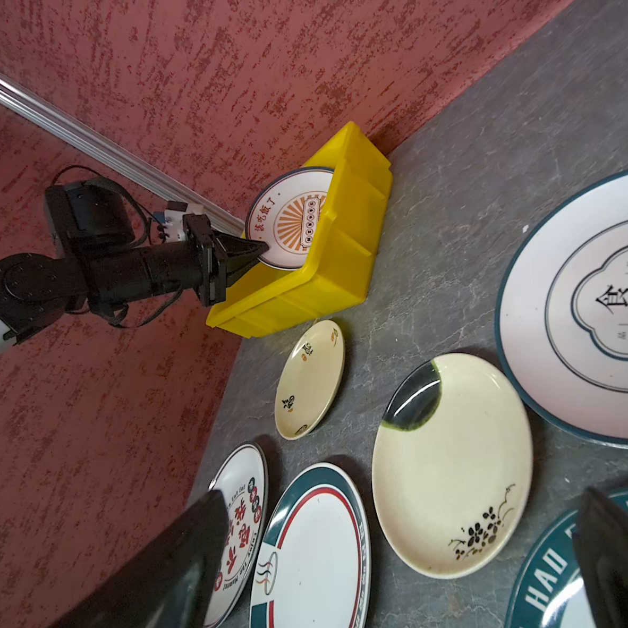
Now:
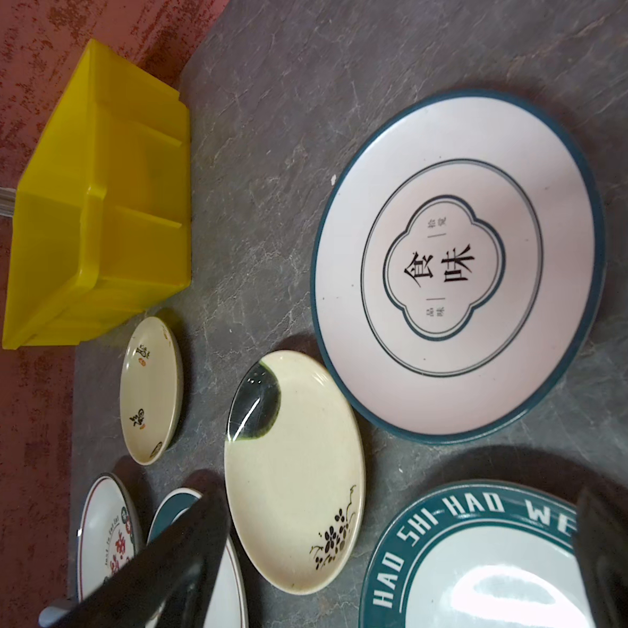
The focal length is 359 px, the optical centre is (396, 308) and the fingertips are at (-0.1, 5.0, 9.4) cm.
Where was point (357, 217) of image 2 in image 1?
[549, 255]
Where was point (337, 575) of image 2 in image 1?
[481, 568]
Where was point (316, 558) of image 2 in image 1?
[456, 550]
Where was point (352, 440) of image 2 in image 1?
[517, 442]
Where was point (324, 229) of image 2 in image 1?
[516, 262]
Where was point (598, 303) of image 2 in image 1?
out of view
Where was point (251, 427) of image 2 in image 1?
[405, 420]
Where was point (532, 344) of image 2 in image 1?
out of view
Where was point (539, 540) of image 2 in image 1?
out of view
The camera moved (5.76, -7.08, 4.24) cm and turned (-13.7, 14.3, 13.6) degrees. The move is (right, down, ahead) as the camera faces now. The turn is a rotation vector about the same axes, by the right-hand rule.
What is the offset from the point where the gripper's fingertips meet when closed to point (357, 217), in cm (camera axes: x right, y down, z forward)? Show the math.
Same point in image 1: (549, 255)
Lens distortion: small
Without the rotation = (549, 255) rotated by (13.7, -14.3, -13.6) degrees = (433, 144)
Parallax in x = 433 - 357 = 76 px
Pixels from centre = 433 - 396 = 37 px
Depth = (focal length · move right - pixels from centre · move ahead) / parallax = (359 · 5.76 - 37 · 4.24) / 76 = (2067.84 - 156.88) / 76 = 1910.96 / 76 = 25.1 cm
Right of the camera ≈ -2.7 cm
Down from the camera ≈ -6.0 cm
From the fingertips = (right, down, depth) - fingertips = (-2.7, -6.0, 25.1) - (-0.1, 5.0, 9.4) = (-2.6, -11.0, 15.7) cm
Between the fingers? no
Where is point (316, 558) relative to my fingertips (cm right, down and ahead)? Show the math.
Same point in image 1: (456, 550)
Lens distortion: small
Without the rotation = (456, 550) rotated by (13.7, -14.3, -13.6) degrees = (403, 429)
Parallax in y = 429 - 558 = -129 px
Pixels from centre = 429 - 308 = 121 px
Depth = (focal length · move down - pixels from centre · move ahead) / parallax = (359 · (-7.08) - 121 · 4.24) / (-129) = (-2541.72 - 513.04) / (-129) = -3054.76 / (-129) = 23.7 cm
Right of the camera ≈ -5.3 cm
Down from the camera ≈ 15.5 cm
From the fingertips = (right, down, depth) - fingertips = (-5.3, 15.5, 23.7) - (-0.1, 5.0, 9.4) = (-5.2, 10.5, 14.3) cm
Between the fingers? no
